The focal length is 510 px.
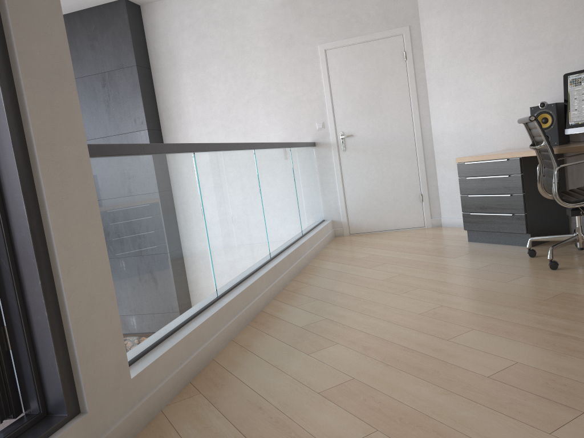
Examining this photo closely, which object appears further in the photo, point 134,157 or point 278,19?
point 278,19

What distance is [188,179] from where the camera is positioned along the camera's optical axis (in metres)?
2.73

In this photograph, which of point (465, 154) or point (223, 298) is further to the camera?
point (465, 154)

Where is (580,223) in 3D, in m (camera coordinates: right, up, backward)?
(1.93, -0.03, -3.37)

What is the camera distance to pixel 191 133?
19.9ft

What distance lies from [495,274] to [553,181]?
69 centimetres

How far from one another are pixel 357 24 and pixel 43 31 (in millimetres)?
4275

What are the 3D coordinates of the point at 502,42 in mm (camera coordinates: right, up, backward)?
(1849, 1553, -4449)

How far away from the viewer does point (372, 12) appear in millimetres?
5334

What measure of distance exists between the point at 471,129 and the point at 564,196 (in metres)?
1.69

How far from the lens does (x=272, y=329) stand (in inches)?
113

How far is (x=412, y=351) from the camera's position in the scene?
2.29m

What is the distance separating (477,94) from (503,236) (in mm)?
1458

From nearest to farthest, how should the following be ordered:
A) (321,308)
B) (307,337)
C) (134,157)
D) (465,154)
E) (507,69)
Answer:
(134,157) < (307,337) < (321,308) < (507,69) < (465,154)

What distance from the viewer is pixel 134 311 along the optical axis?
7.02 feet

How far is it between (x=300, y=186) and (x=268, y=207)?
1.06 metres

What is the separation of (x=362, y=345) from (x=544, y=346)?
79cm

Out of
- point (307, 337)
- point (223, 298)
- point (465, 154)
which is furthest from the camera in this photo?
point (465, 154)

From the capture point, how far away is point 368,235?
558cm

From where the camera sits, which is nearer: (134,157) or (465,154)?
(134,157)

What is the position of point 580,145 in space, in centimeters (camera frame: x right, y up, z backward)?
(199, 51, -348)

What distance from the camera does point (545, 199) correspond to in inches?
157

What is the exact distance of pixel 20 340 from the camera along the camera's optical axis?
162 centimetres
